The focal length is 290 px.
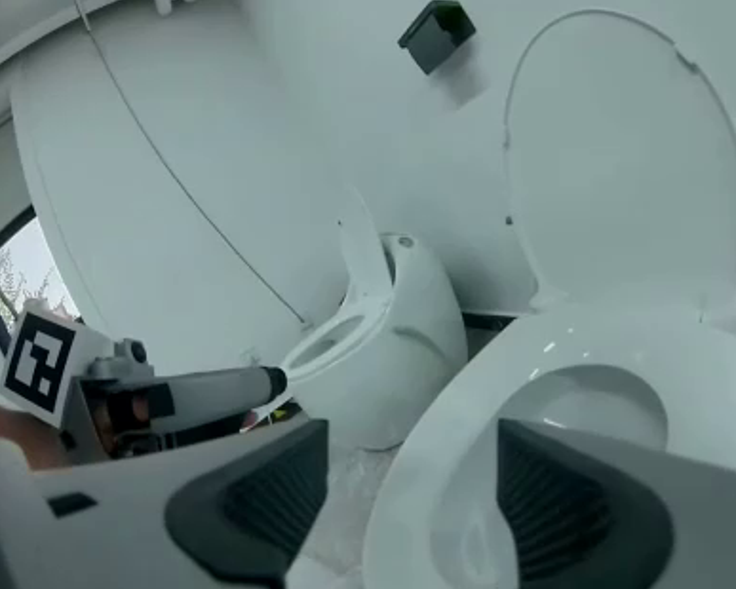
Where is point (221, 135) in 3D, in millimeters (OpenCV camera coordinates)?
(-789, -820, 1330)

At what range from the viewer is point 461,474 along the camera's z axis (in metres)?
0.298

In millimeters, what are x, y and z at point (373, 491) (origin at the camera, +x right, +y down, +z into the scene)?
(4, 608, 793)

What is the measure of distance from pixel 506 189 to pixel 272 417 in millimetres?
1529

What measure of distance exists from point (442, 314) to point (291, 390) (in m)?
0.507

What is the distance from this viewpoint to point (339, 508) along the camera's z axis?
794mm

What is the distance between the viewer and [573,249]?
1.219 ft

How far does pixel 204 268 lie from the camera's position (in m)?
1.352

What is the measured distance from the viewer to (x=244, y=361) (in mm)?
1442

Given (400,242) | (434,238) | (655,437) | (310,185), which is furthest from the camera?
(310,185)

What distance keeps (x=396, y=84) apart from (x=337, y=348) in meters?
0.881

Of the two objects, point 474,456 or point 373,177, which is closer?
point 474,456

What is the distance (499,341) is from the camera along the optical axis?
40.2 centimetres

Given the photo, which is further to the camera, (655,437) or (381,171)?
(381,171)

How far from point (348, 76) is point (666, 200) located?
1.164m

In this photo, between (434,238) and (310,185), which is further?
(310,185)

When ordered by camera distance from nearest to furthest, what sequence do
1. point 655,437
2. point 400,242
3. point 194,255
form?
1. point 655,437
2. point 400,242
3. point 194,255

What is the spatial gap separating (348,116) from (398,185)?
389 mm

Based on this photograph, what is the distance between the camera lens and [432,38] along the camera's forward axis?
540mm

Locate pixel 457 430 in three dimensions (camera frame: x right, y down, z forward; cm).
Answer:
(10.8, 17.1, 32.7)

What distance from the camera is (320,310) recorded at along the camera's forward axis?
1577mm

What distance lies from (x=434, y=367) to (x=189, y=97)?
1.771m

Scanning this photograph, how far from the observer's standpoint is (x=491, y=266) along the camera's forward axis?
0.986 m
